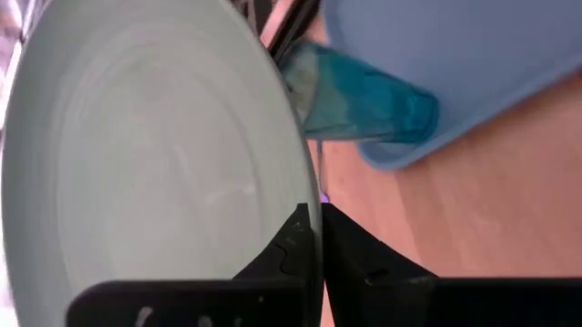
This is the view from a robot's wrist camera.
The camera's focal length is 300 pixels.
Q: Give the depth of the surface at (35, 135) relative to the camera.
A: 18.4 cm.
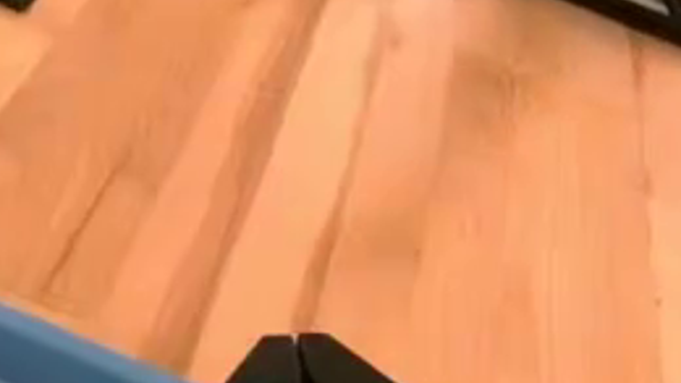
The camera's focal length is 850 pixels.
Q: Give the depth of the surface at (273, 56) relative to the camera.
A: 54.8 cm.
